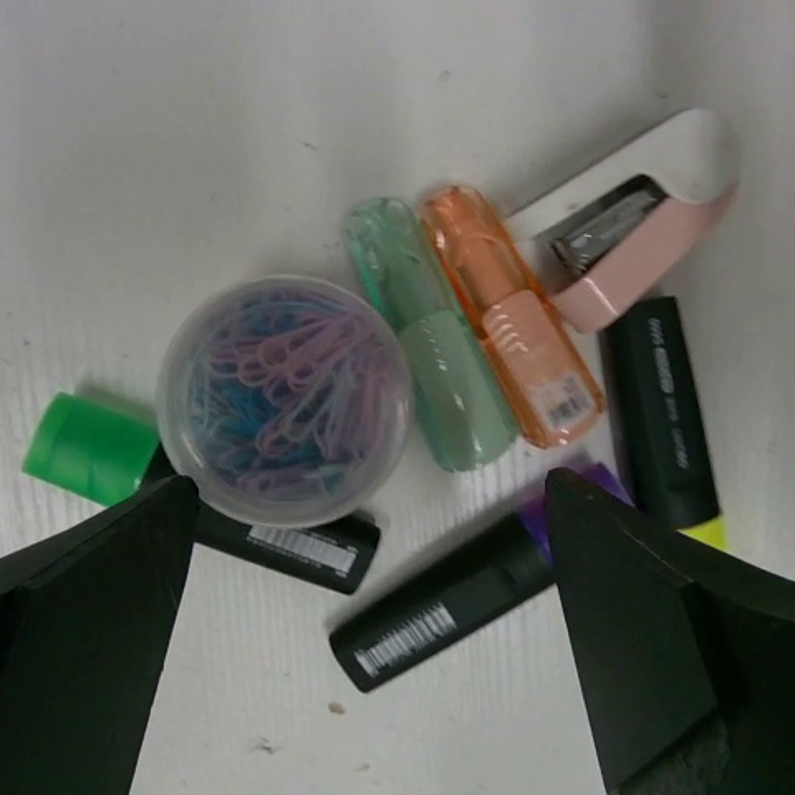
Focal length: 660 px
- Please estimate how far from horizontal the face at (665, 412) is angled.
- 6°.
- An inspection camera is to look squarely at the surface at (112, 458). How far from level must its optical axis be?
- 73°.
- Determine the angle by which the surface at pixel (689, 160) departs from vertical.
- 89°.
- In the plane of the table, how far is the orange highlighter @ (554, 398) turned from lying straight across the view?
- 58°.
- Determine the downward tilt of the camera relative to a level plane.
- 80°.
